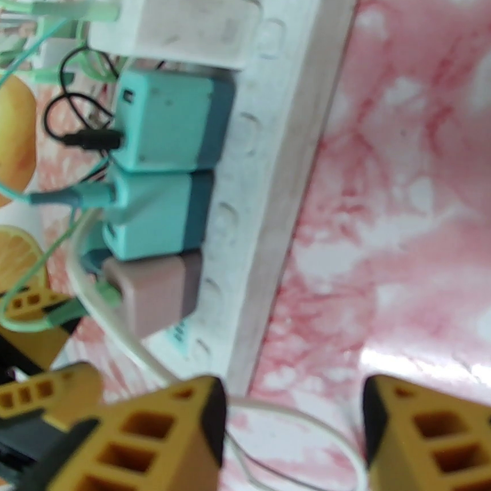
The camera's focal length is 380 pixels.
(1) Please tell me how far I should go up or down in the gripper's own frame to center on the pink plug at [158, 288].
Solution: Down 2.3 centimetres
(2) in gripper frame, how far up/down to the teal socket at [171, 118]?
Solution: Up 5.2 centimetres
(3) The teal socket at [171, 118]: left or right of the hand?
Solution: Left
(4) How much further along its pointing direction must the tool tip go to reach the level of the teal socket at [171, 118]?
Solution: 8.4 centimetres
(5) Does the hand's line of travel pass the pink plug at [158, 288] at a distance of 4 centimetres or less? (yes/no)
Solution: No
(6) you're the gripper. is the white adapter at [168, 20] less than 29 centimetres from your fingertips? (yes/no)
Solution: Yes
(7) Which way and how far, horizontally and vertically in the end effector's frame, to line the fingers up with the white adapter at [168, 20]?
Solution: Left 4.7 centimetres, then up 9.1 centimetres
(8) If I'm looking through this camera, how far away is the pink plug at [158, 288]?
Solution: 16.5 centimetres
